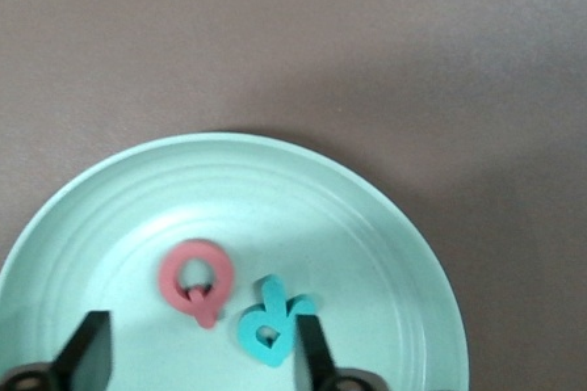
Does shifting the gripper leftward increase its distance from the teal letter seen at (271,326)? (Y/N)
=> Y
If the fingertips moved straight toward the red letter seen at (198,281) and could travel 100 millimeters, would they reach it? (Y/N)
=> Y
